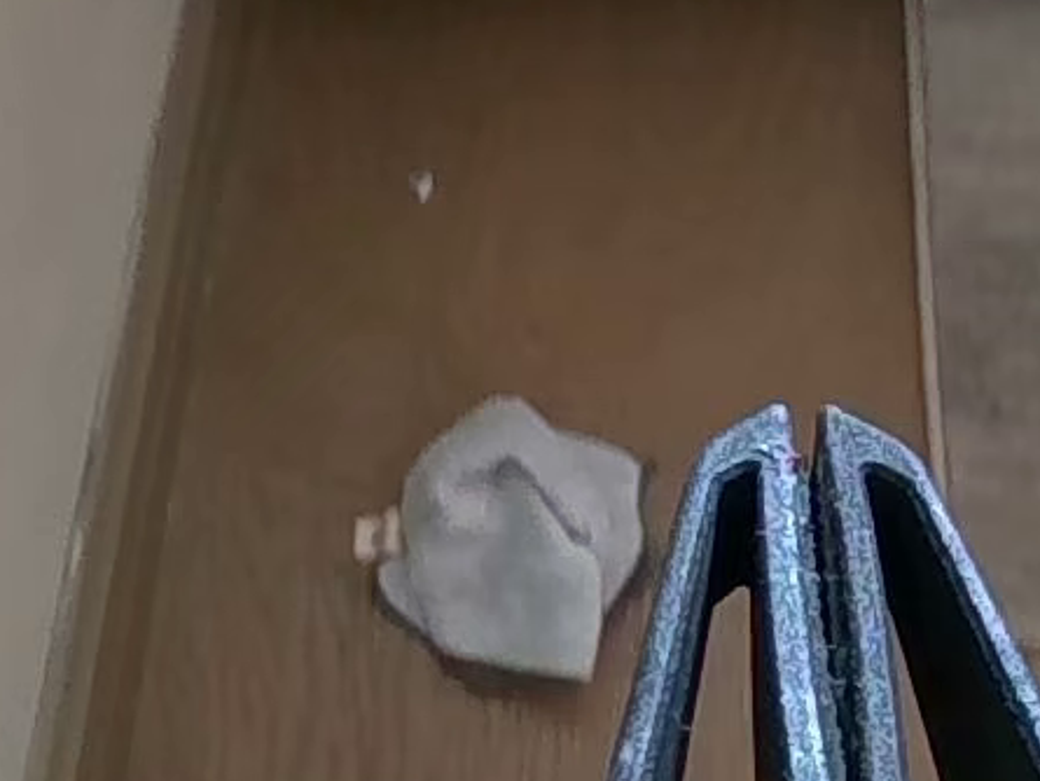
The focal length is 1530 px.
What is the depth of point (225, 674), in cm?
75.3
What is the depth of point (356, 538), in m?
0.784
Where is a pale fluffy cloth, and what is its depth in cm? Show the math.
Pixel: (498, 548)
Endpoints: (447, 656), (561, 431)
Size in pixels = sqrt((561 - 447)**2 + (656 - 431)**2) = 252 px
Real size ~ 12.3 cm
Distance = focal length * real size / size in pixels = 1530 * 12.3 / 252 = 74.7 cm
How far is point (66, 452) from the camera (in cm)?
68.9
